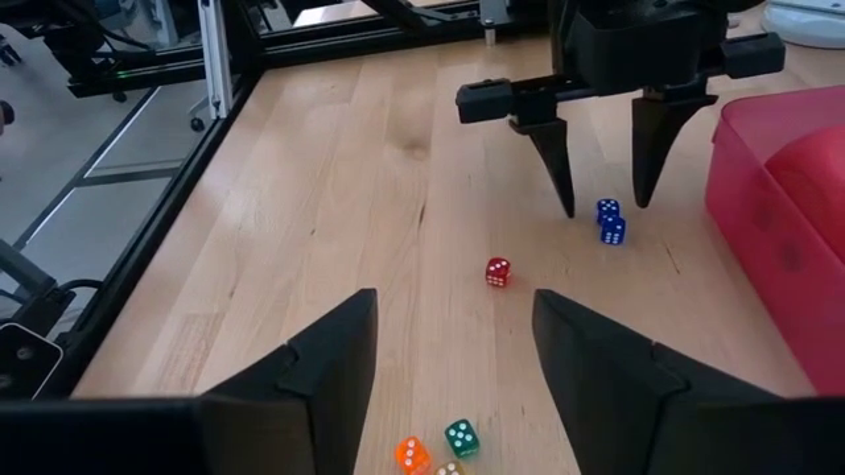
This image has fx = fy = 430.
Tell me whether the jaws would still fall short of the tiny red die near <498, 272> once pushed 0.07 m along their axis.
Yep.

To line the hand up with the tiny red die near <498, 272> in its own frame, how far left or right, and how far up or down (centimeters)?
Right by 3.9 cm, then down by 6.4 cm.

